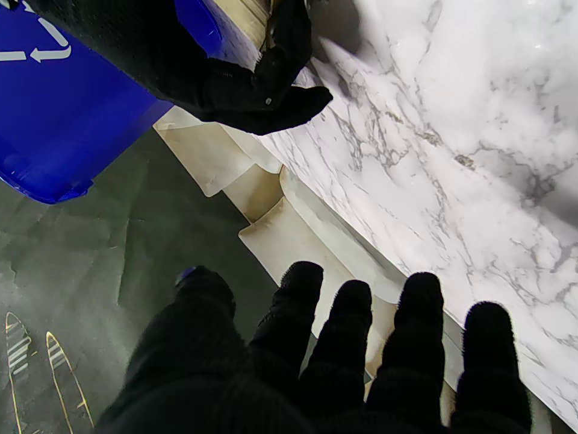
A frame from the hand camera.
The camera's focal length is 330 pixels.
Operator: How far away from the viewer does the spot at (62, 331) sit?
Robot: ~28.9 in
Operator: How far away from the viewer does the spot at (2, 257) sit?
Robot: ~32.8 in
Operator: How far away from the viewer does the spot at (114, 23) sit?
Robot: ~6.6 in
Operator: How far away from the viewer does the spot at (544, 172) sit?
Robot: ~5.7 in
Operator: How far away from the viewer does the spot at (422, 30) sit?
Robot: ~5.9 in
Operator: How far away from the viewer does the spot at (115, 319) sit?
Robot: ~28.2 in
